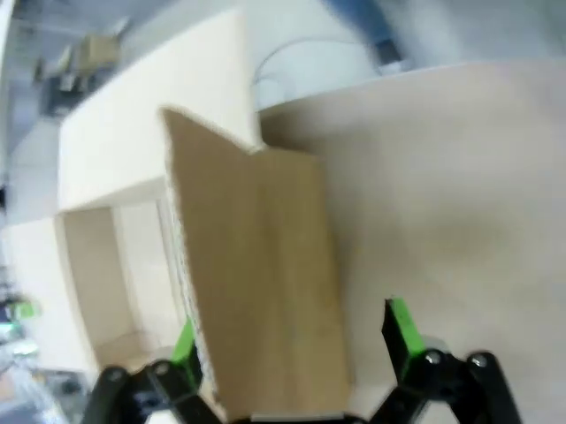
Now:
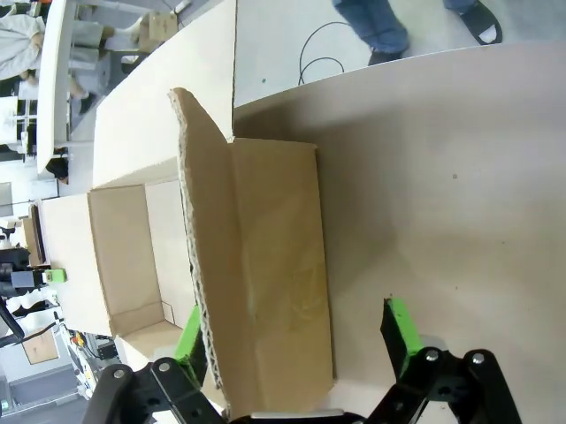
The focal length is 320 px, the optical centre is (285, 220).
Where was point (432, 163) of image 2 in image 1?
[433, 169]
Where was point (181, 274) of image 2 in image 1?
[160, 299]
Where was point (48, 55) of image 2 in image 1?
out of view
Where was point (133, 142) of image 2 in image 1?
[114, 161]
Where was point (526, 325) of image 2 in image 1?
[526, 303]
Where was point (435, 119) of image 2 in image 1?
[434, 129]
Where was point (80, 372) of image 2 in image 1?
[45, 409]
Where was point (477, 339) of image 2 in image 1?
[484, 322]
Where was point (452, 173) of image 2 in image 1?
[452, 177]
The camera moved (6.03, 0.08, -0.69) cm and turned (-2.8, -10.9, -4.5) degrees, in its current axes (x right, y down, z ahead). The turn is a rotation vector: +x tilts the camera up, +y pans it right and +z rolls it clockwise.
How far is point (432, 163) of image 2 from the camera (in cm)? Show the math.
Same point in image 1: (433, 169)
Lens distortion: too large to triangulate
Depth by eye ≈ 22.4 cm
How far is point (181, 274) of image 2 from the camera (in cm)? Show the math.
Same point in image 1: (160, 299)
Lens distortion: too large to triangulate
Depth by eye ≈ 46.7 cm
